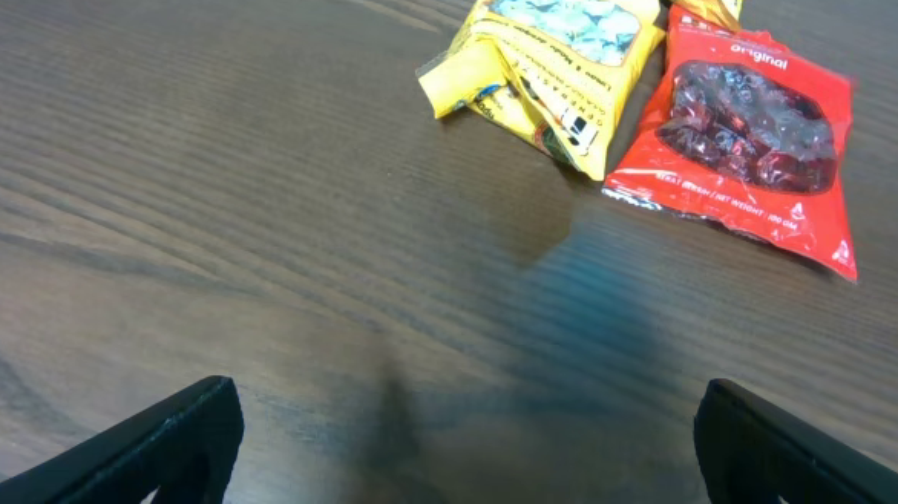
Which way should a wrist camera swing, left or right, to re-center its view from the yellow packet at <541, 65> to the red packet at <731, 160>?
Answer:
Right
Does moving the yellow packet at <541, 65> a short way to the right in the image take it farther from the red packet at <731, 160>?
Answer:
No
